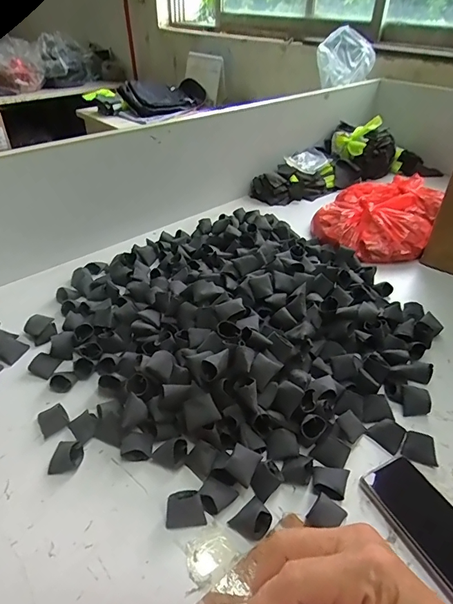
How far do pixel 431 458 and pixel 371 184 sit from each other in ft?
2.298

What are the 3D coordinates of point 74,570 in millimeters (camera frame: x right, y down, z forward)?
(-160, 282, 427)

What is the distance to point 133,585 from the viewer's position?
416 millimetres

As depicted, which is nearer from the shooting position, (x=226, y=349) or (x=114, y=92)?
(x=226, y=349)

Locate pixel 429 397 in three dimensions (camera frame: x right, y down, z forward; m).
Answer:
(0.295, 0.138, 0.591)

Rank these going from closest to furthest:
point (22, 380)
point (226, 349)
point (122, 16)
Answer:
point (226, 349) < point (22, 380) < point (122, 16)

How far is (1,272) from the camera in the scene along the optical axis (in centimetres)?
105.3

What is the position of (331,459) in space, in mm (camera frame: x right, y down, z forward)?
(132, 199, 514)

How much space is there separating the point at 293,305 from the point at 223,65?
63.44 inches

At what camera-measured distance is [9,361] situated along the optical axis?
657 millimetres

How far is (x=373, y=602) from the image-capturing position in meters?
0.178

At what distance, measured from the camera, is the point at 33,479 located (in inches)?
19.74

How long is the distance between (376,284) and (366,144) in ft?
1.817

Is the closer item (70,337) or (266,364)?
(266,364)

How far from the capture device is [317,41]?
1492mm

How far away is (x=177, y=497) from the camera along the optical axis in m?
0.467

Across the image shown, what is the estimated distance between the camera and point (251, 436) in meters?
0.522

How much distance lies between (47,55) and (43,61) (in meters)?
0.044

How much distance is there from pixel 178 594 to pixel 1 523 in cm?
21.8

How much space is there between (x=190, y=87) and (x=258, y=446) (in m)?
1.934

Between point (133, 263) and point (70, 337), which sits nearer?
point (70, 337)

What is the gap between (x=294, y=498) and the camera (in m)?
0.488

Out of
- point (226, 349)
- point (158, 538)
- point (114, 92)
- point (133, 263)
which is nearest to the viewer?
point (158, 538)
